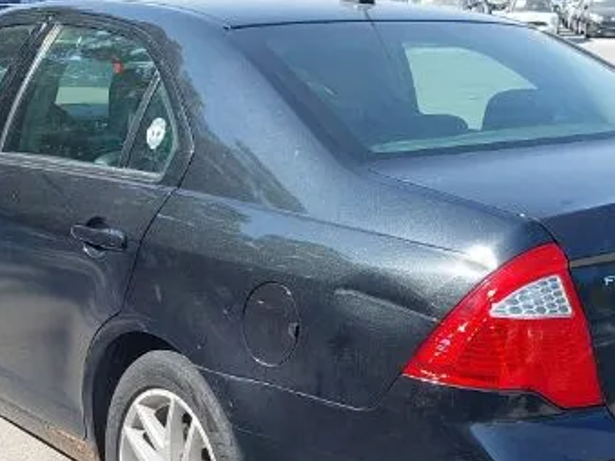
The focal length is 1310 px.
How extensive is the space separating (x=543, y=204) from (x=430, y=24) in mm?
1448

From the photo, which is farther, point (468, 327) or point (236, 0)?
point (236, 0)

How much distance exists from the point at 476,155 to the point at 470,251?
0.58m

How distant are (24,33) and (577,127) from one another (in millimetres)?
1898

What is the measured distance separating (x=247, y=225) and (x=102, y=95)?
37.7 inches

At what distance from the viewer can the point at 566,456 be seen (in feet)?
8.86

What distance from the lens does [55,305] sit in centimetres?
386

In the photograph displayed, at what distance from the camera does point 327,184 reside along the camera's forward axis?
3.13m

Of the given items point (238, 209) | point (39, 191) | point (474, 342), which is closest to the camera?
point (474, 342)

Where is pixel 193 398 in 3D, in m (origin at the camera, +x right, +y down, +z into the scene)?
(-0.28, 0.42, 3.28)

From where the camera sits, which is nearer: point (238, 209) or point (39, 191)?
point (238, 209)

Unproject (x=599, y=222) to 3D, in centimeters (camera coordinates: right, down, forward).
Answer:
(63, -2, 280)

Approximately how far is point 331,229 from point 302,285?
146mm

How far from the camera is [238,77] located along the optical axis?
3.51m

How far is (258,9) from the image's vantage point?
13.1 feet

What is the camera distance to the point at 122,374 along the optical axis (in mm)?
3689

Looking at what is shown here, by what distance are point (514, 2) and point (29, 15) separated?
45437 millimetres

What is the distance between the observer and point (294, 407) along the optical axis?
9.80 ft

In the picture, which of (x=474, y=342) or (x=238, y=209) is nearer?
(x=474, y=342)

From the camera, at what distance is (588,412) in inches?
109

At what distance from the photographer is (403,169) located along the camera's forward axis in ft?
10.3

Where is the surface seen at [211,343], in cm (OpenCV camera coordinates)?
(-23, 28, 322)

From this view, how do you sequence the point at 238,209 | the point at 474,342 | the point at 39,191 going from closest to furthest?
the point at 474,342 → the point at 238,209 → the point at 39,191
